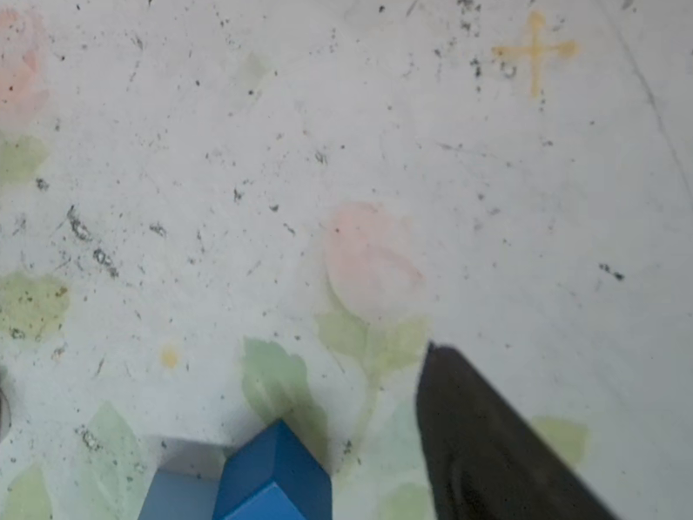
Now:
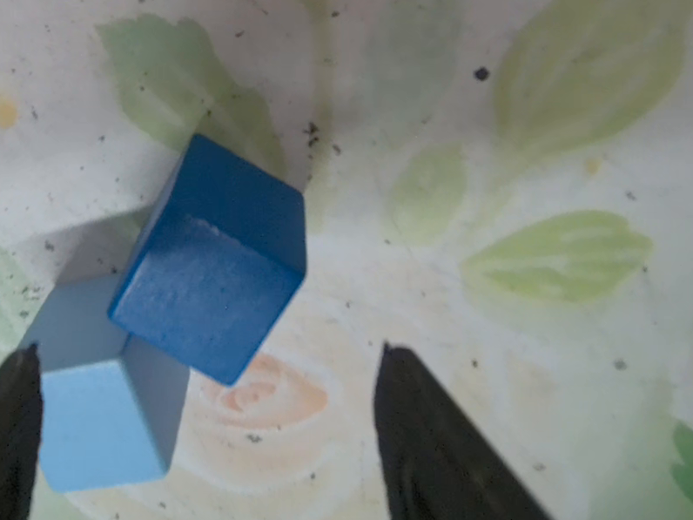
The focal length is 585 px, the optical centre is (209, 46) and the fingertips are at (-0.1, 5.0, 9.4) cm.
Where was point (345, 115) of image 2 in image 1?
[369, 444]
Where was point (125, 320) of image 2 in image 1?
out of view
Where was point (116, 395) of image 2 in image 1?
out of view
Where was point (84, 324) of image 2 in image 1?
[183, 513]
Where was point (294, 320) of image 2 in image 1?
out of view
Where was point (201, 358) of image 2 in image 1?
out of view
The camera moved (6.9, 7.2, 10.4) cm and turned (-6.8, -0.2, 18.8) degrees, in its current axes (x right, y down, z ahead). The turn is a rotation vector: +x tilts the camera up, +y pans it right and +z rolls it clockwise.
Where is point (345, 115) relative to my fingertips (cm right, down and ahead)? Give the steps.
Match in image 1: (369, 444)
Lens distortion: small, but non-square pixels can throw off triangulation
Depth: about 13.1 cm
Right of the camera: about 3.0 cm
Down from the camera: about 1.4 cm
Offset = (right, down, depth) - fingertips = (3.0, 1.4, 13.1) - (-0.1, 5.0, 9.4) = (3.1, -3.6, 3.7) cm
If I closed now, would that point be between the fingertips? no
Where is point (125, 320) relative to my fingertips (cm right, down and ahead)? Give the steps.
Match in image 1: out of view, so can't triangulate
Depth: about 11.8 cm
Right of the camera: about -1.7 cm
Down from the camera: about 5.1 cm
Offset = (right, down, depth) - fingertips = (-1.7, 5.1, 11.8) - (-0.1, 5.0, 9.4) = (-1.6, 0.1, 2.4) cm
If I closed now, would that point be between the fingertips? no
